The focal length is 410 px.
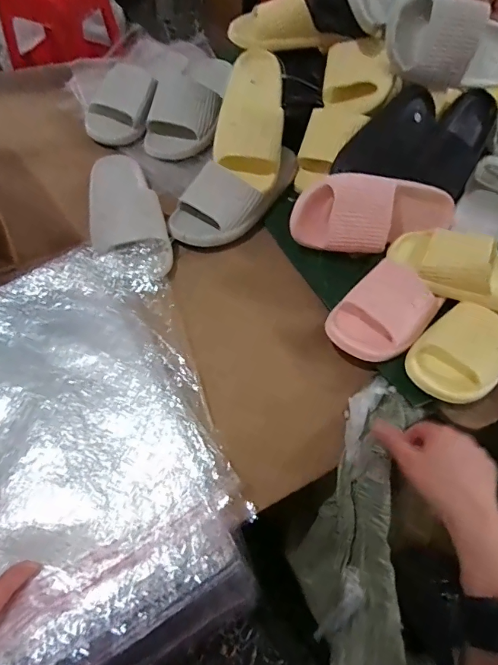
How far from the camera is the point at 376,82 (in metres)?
0.663

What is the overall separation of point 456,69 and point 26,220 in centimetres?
70.9

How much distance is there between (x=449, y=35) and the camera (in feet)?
2.082

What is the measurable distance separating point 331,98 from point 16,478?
28.27 inches

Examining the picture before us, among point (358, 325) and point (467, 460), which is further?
point (358, 325)

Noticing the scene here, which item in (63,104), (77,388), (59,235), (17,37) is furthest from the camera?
(17,37)

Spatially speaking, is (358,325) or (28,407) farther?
(358,325)

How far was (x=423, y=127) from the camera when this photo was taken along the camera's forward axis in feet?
2.314

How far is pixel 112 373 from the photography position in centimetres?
50.3

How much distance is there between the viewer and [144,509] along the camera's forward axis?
42.0 cm

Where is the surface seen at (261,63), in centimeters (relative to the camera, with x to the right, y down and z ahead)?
(2.2, -45.1, 70.4)

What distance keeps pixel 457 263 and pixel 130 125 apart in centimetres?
61.3

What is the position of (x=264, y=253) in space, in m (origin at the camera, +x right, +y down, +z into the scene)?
(0.025, -0.124, 0.647)

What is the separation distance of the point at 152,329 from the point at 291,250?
0.864ft

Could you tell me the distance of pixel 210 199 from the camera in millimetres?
630

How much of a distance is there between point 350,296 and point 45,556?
457 mm

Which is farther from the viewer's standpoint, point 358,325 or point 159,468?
point 358,325

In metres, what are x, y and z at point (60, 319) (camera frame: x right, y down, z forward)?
(-0.244, -0.016, 0.539)

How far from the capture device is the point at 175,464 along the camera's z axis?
443 mm

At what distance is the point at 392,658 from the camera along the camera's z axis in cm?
48.3

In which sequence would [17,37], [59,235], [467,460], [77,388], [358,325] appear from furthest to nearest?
[17,37] > [59,235] > [358,325] > [77,388] > [467,460]

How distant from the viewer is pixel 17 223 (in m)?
0.622

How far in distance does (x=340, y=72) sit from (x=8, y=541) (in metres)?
0.790
